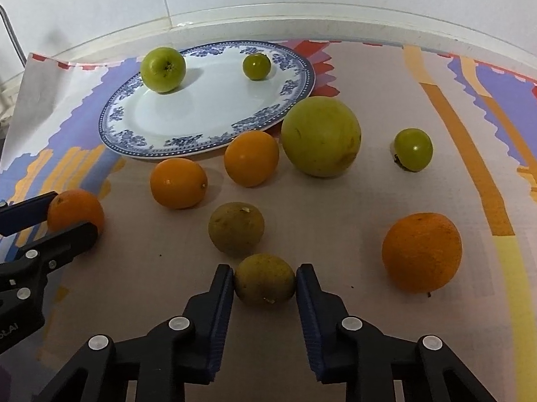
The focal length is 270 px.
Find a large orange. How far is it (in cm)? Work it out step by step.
Location: (177, 180)
Edge pixels: (178, 158), (178, 208)
Span in pixels = 208 − 158 = 50 px
Physical span ≈ 3.0 cm
Distance from the camera = focal length × physical span / span in pixels = 270 × 3.0 / 50 = 16.2 cm
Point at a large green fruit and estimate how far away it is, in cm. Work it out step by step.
Location: (321, 134)
Edge pixels: (292, 107), (350, 165)
Span in pixels = √((350 − 292)² + (165 − 107)²) = 82 px
Physical span ≈ 4.8 cm
Distance from the camera = focal length × physical span / span in pixels = 270 × 4.8 / 82 = 15.8 cm
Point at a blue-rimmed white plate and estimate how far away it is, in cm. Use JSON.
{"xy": [217, 104], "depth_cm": 23.6}
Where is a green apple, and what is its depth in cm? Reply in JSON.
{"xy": [162, 70], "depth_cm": 23.9}
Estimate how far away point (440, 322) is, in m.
0.108
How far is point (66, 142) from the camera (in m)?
0.242
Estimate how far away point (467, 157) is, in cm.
17.6
